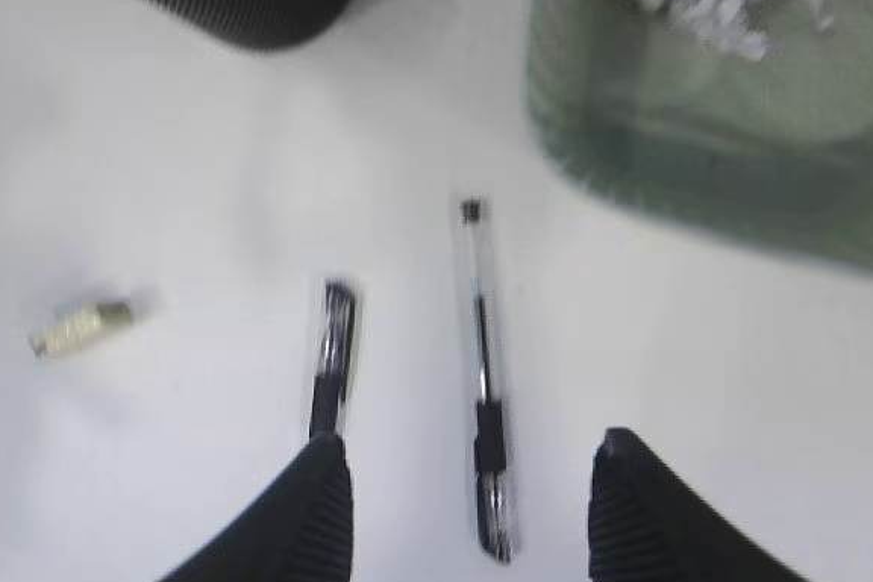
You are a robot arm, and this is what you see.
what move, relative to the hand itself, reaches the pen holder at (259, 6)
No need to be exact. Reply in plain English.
It needs 7cm to the left, 6cm up and 19cm forward.

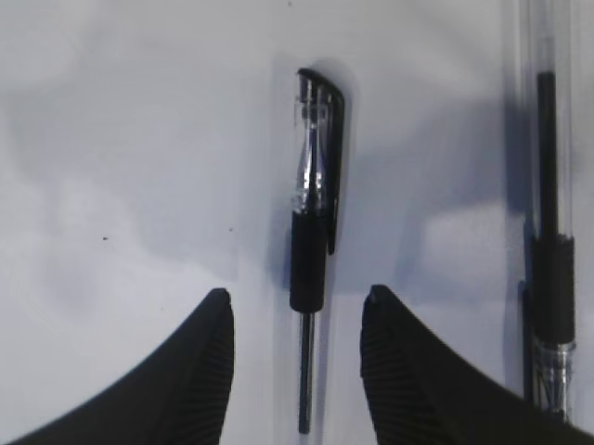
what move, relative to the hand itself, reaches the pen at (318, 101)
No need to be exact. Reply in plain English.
It needs 1cm to the right, 5cm up and 2cm forward.

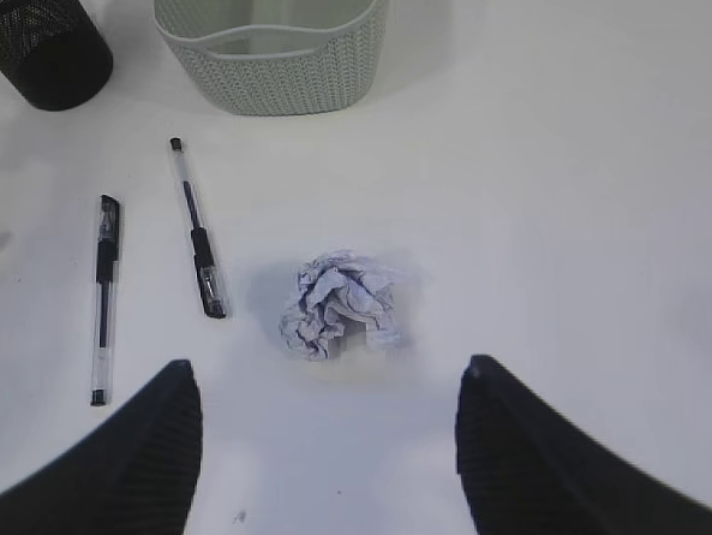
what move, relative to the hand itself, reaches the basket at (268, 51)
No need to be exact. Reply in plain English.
It needs 3cm to the left, 3cm up and 28cm forward.

